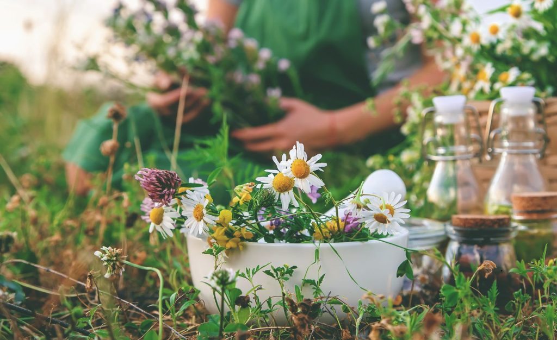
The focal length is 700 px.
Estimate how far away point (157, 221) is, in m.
0.476
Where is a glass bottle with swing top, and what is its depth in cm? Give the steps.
Position in the image: (451, 157)
Opposite edges: (449, 219), (450, 96)
Apparent size = sqrt((450 - 449)^2 + (219 - 96)^2) = 123 px
Physical size: about 10.9 cm
Depth = focal length * physical size / apparent size = 700 * 10.9 / 123 = 62.0 cm
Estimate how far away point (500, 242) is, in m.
0.523
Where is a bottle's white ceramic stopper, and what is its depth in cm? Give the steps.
Position in the image: (450, 108)
Opposite edges: (435, 107), (463, 108)
Apparent size = sqrt((463 - 435)^2 + (108 - 107)^2) = 28 px
Physical size: about 2.5 cm
Depth = focal length * physical size / apparent size = 700 * 2.5 / 28 = 62.5 cm
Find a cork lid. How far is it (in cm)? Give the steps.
Position in the image: (481, 221)
Opposite edges: (451, 221), (510, 221)
Apparent size = 510 - 451 = 59 px
Physical size: about 4.3 cm
Depth = focal length * physical size / apparent size = 700 * 4.3 / 59 = 51.0 cm
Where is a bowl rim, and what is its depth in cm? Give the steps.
Position in the image: (313, 244)
Opposite edges: (186, 235), (407, 235)
Apparent size = 407 - 186 = 221 px
Physical size: about 14.7 cm
Depth = focal length * physical size / apparent size = 700 * 14.7 / 221 = 46.6 cm
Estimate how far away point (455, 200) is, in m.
0.612
